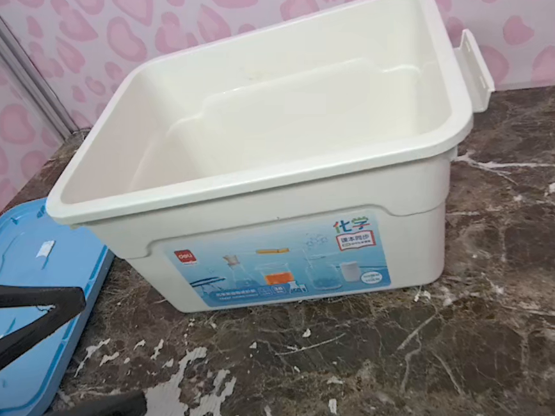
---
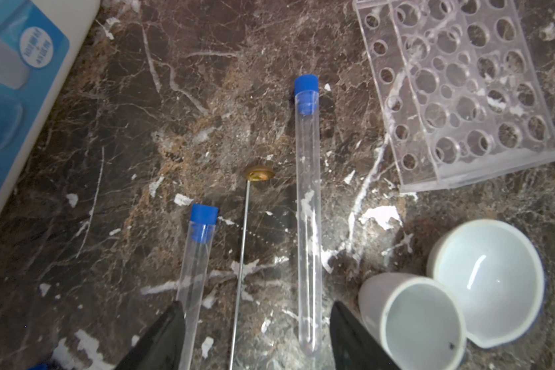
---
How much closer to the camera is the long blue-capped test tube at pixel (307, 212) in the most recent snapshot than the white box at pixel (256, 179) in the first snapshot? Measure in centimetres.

13.3 centimeters

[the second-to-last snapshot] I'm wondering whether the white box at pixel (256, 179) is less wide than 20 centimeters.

Nope

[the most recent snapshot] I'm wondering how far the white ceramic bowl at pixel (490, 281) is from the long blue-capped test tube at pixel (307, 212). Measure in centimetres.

Approximately 11.6 centimeters

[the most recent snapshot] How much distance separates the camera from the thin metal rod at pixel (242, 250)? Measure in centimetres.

Approximately 14.1 centimeters

